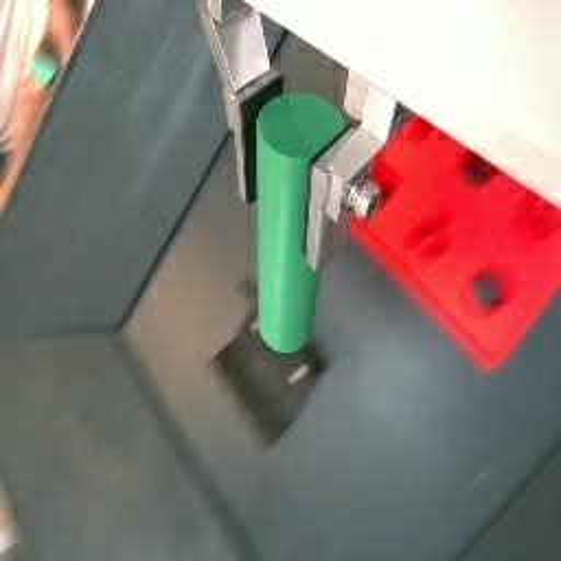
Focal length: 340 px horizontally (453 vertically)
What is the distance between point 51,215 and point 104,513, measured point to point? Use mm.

I get 329 millimetres.

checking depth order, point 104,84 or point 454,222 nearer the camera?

Looks like point 454,222.

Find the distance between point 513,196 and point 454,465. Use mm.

224 millimetres or so.

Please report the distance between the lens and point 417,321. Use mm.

Point 417,321 sits about 403 millimetres away.

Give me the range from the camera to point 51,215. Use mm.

It's 507 millimetres away.

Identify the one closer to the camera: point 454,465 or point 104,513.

Point 454,465, by the look of it.

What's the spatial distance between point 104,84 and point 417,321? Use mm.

Around 476 millimetres.

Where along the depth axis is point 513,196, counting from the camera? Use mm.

The depth is 331 millimetres.

